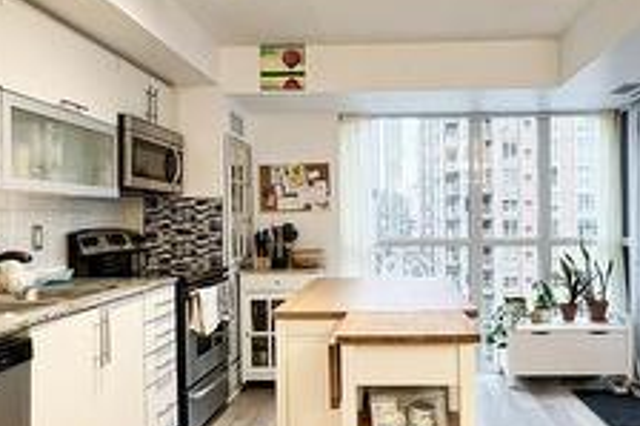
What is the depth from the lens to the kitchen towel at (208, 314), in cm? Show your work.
Edges: (205, 286), (205, 336)
Physical size parallel to the image plane ≈ 28.6 cm
Apparent size = 336 - 286 = 50 px
Focal length ≈ 630 px
Depth = focal length * physical size / apparent size = 630 * 28.6 / 50 = 360.4 cm
